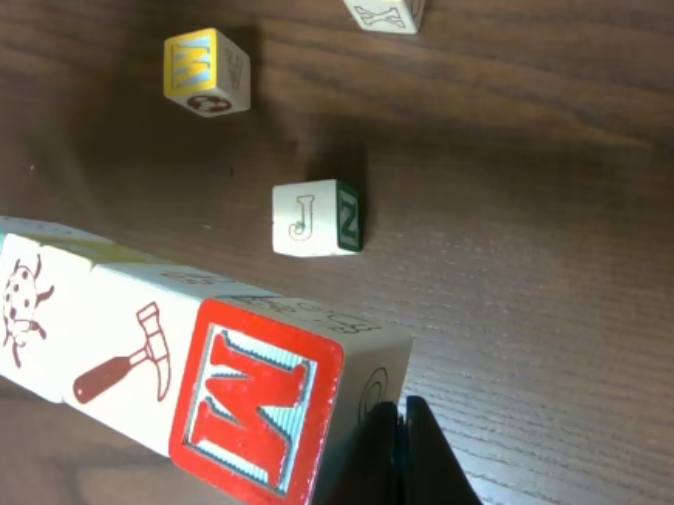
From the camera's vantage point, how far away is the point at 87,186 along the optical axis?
30.1cm

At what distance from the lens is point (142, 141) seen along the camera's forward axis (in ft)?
0.946

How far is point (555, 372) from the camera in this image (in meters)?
0.200

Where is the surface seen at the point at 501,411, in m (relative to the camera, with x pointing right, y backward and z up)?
(0.070, -0.207, -0.068)

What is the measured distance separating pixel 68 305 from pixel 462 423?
0.543 feet

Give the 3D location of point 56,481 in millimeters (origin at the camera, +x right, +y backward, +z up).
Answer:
(-156, -294, -128)

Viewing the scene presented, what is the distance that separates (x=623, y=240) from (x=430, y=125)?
9.7cm

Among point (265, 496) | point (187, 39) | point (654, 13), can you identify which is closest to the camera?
point (265, 496)

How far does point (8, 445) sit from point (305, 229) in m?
0.236

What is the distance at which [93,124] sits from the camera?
0.303m

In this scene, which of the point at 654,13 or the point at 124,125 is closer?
the point at 654,13

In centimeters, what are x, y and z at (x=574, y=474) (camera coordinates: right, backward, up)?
(9.7, -19.4, -9.1)

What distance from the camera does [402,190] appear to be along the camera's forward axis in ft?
0.756

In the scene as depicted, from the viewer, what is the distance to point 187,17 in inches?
11.17

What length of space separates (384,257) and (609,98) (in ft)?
0.388

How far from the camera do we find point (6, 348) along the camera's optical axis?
0.110 meters

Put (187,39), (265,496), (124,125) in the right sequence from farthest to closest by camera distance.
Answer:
(124,125), (187,39), (265,496)

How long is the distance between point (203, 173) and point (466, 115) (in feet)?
0.455

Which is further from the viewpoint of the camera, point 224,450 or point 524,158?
point 524,158

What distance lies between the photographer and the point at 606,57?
201mm

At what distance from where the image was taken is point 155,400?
0.089m

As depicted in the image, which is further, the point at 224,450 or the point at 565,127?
the point at 565,127

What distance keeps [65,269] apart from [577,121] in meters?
0.194
